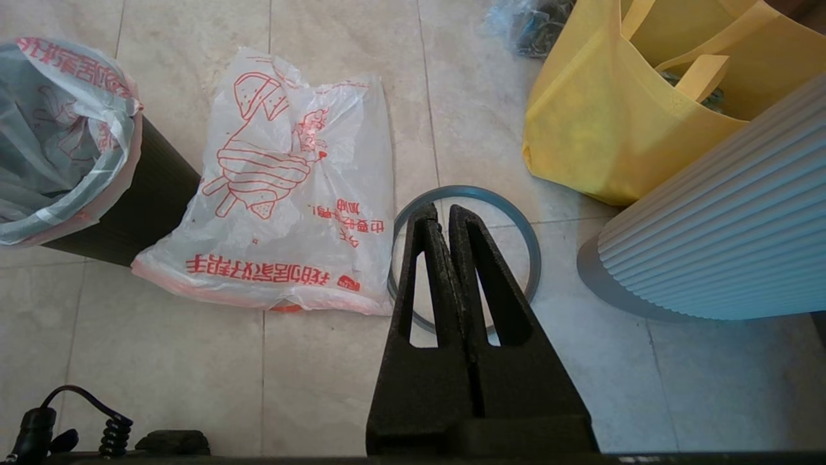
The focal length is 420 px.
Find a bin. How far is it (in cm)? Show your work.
Location: (154, 194)
Edges: (92, 258), (176, 151)
Apparent span = sqrt((176 - 92)^2 + (258 - 151)^2) = 136 px
True span ≈ 19.1 cm
Depth = focal length * true span / apparent span = 420 * 19.1 / 136 = 59.0 cm
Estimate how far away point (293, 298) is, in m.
0.627
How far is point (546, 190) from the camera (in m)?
0.734
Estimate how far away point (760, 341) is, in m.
0.660
